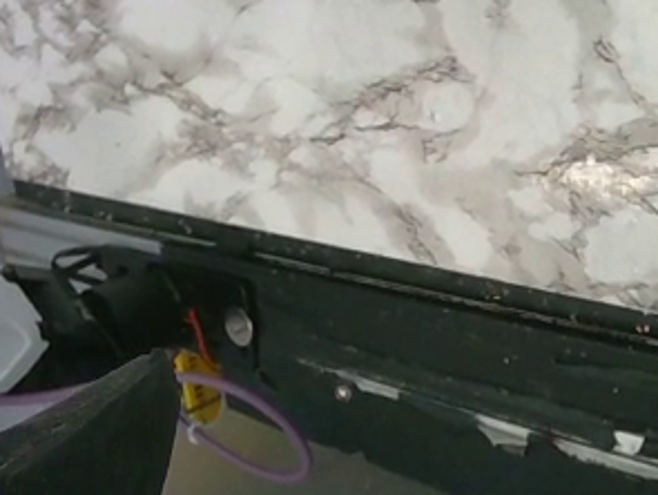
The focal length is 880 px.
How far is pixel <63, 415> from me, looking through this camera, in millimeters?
About 119mm
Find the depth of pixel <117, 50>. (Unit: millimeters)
About 677mm
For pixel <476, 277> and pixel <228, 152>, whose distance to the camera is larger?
Pixel <228, 152>
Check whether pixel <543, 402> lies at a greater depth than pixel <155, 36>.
No
